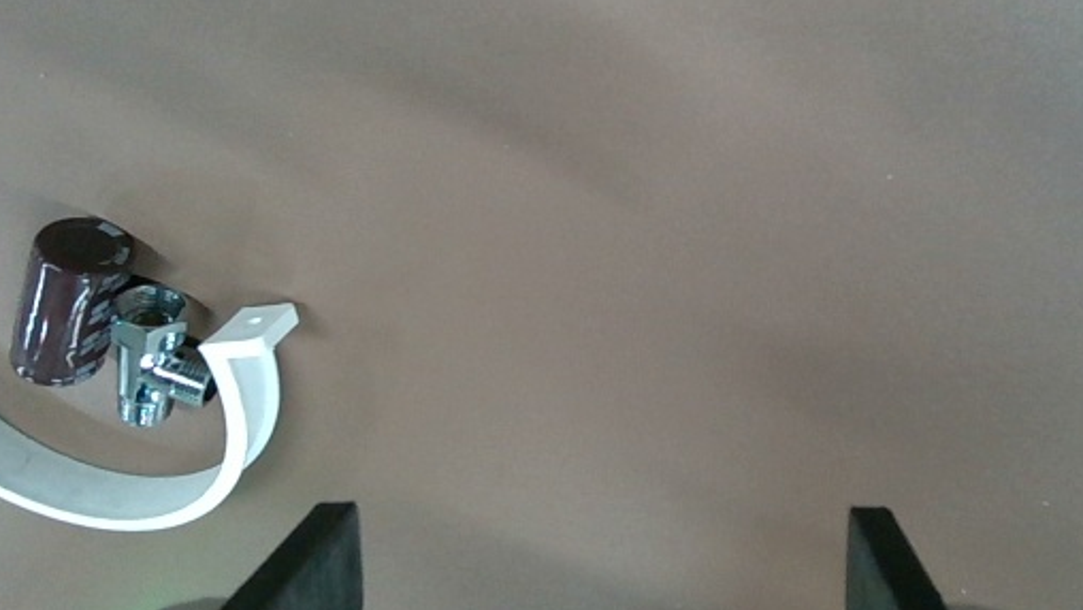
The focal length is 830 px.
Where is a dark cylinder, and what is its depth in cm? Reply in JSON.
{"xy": [82, 257], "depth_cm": 28.4}
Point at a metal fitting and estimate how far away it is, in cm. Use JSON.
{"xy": [163, 370], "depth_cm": 30.8}
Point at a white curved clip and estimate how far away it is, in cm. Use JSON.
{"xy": [15, 466], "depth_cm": 35.0}
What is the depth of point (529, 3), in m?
0.243
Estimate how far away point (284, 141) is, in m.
0.274
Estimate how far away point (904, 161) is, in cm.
25.3
